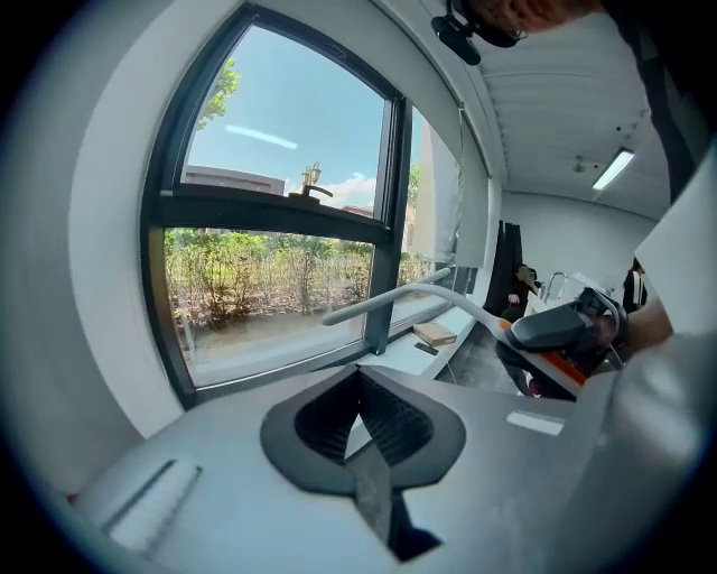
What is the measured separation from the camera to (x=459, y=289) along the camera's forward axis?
78.83 inches

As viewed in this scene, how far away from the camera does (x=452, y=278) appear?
1.791 m

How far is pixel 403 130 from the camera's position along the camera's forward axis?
0.643m
